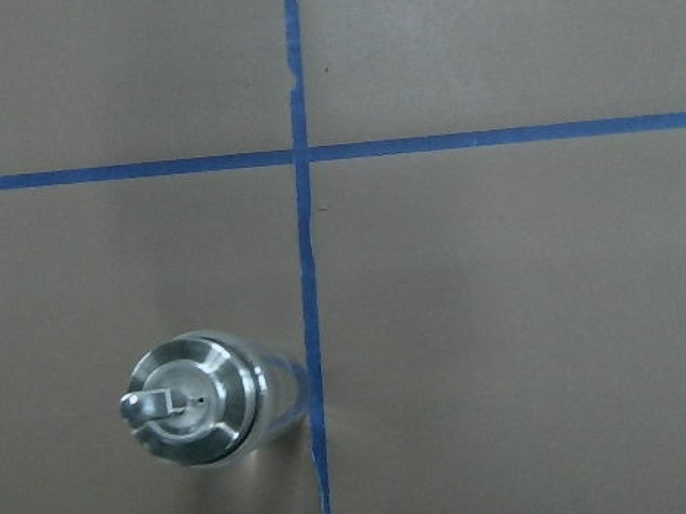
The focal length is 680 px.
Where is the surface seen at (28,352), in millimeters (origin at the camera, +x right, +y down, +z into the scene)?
(-210, 64, 444)

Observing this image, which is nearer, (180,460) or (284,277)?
(180,460)

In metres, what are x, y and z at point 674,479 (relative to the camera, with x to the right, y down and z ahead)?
(0.199, 0.133, 0.415)

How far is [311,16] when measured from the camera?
1.533ft

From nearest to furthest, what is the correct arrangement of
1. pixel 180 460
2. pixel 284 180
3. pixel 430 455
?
1. pixel 180 460
2. pixel 430 455
3. pixel 284 180

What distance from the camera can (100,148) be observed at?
1.514 feet

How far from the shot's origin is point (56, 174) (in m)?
0.460

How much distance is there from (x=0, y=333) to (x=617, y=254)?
15.96 inches

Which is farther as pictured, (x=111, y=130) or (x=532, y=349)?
(x=111, y=130)

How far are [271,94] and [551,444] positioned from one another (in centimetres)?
28.7

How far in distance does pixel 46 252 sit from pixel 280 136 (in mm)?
177

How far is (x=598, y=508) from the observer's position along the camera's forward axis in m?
0.414

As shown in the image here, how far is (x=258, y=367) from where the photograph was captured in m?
0.292

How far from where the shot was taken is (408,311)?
1.430 feet

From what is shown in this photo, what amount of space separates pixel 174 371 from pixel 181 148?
9.09 inches

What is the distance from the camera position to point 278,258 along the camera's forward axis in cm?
44.5

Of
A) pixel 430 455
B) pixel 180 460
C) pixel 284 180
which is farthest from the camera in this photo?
pixel 284 180

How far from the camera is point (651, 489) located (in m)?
0.415

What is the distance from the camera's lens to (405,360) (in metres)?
0.432

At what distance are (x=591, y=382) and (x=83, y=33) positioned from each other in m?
0.412

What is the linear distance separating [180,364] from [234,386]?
0.92 inches

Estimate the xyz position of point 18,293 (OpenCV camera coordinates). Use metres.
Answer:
(-0.220, 0.025, 0.450)
